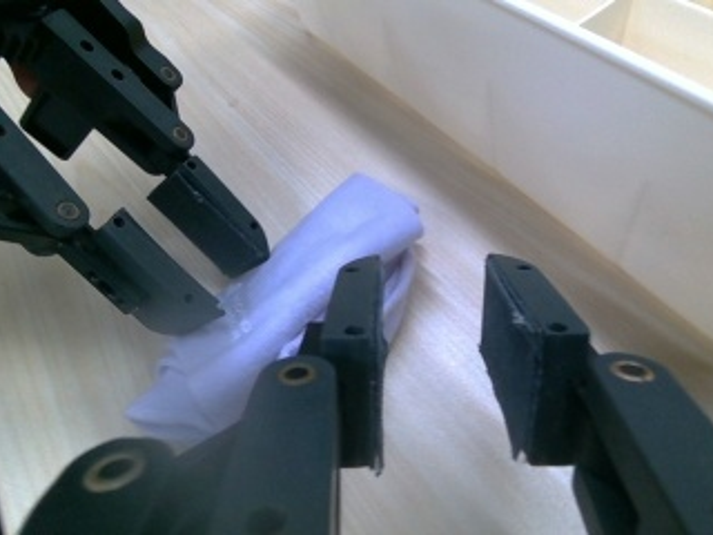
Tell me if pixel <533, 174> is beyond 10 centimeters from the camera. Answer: yes
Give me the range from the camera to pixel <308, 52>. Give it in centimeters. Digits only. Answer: 26.2
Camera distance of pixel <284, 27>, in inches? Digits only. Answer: 11.1
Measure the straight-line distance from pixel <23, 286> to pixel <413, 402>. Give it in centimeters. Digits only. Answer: 17.2
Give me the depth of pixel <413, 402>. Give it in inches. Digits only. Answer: 5.8
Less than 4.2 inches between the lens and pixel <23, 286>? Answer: no
